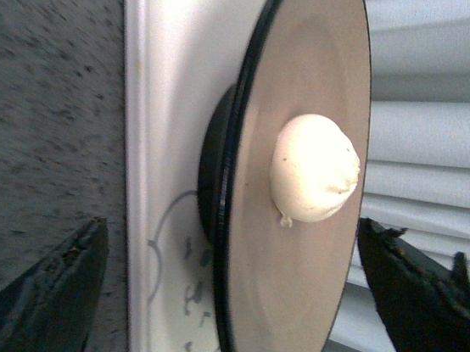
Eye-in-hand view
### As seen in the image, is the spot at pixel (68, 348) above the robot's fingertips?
No.

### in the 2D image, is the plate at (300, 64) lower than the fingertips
No.

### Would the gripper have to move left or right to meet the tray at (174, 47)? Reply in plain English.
Left, as far as I can tell.

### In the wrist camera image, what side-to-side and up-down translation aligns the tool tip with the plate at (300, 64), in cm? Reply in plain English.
Just 4.4 cm to the right and 2.3 cm up.

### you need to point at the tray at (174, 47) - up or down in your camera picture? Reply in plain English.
In the picture, up.

